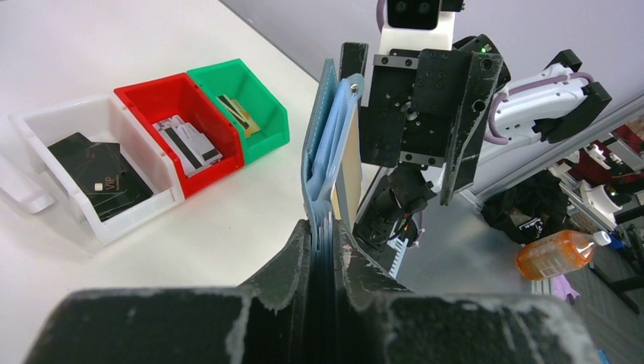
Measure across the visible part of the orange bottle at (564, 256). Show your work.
True span ~ 9.3 cm
Opposite edges: (557, 233), (569, 271)
Span in pixels = sqrt((569 - 557)**2 + (271 - 233)**2) = 40 px
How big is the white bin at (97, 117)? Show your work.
True span ~ 18.4 cm
Opposite edges: (55, 106), (148, 220)
Span in pixels = sqrt((148 - 55)**2 + (220 - 106)**2) = 147 px
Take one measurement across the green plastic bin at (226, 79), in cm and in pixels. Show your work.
True span ~ 18.4 cm
Opposite edges: (218, 64), (274, 150)
Span in pixels = sqrt((274 - 218)**2 + (150 - 64)**2) = 103 px
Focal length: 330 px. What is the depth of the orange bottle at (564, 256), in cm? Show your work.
Distance from the camera = focal length * true span / span in pixels = 330 * 9.3 / 40 = 76.7 cm
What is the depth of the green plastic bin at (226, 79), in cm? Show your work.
Distance from the camera = focal length * true span / span in pixels = 330 * 18.4 / 103 = 59.0 cm
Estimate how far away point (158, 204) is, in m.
0.453
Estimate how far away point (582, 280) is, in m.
2.798
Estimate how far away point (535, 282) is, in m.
0.865
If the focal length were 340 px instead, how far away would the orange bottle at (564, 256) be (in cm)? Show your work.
Distance from the camera = focal length * true span / span in pixels = 340 * 9.3 / 40 = 79.1 cm
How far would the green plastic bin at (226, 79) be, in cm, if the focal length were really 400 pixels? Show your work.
Distance from the camera = focal length * true span / span in pixels = 400 * 18.4 / 103 = 71.5 cm
